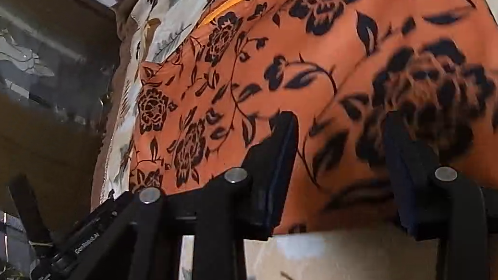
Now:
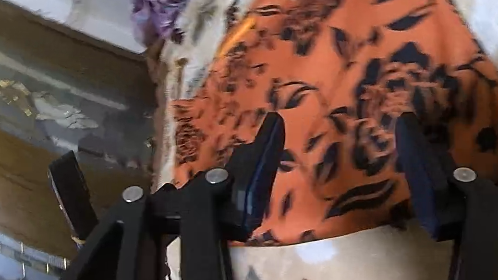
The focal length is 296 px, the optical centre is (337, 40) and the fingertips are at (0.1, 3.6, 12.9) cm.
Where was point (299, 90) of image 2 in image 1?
[306, 70]
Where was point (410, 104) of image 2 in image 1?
[436, 99]
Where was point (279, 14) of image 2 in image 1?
out of view
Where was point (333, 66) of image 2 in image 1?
[352, 52]
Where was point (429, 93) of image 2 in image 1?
[459, 90]
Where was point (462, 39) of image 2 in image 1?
out of view
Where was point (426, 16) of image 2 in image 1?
[466, 17]
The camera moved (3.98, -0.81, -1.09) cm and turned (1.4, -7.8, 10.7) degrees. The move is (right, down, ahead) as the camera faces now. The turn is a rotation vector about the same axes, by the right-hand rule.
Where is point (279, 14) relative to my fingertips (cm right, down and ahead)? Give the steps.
Same point in image 1: out of view, so can't triangulate
Depth by eye ≈ 30.7 cm
Right of the camera = (x − centre x) × depth ÷ focal length = (279 − 337) × 30.7 ÷ 296 = -6.0 cm
Down from the camera = (y − centre y) × depth ÷ focal length = (14 − 40) × 30.7 ÷ 296 = -2.7 cm
Offset = (right, down, depth) − fingertips = (-6.0, -2.7, 30.7) − (0.1, 3.6, 12.9) = (-6.1, -6.3, 17.8) cm
Between the fingers? no
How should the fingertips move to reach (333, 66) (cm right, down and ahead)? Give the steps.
Same point in image 1: (352, 52)
Lens distortion: small
Without the rotation = (352, 52) rotated by (-1.4, 7.8, -10.7) degrees = (395, 53)
Shift in x = 395 − 333 = 62 px
Pixels from centre = 395 − 337 = 58 px
Depth = (focal length × move right − pixels from centre × move ahead) ÷ shift = (296 × 3.98 − 58 × (-1.09)) ÷ 62 = (1178.08 − (-63.22)) ÷ 62 = 1241.3 ÷ 62 = 20.0 cm
Right of the camera = (x − centre x) × depth ÷ focal length = (333 − 337) × 20.0 ÷ 296 = -0.3 cm
Down from the camera = (y − centre y) × depth ÷ focal length = (66 − 40) × 20.0 ÷ 296 = 1.8 cm
Offset = (right, down, depth) − fingertips = (-0.3, 1.8, 20.0) − (0.1, 3.6, 12.9) = (-0.4, -1.8, 7.1) cm
Between the fingers? no
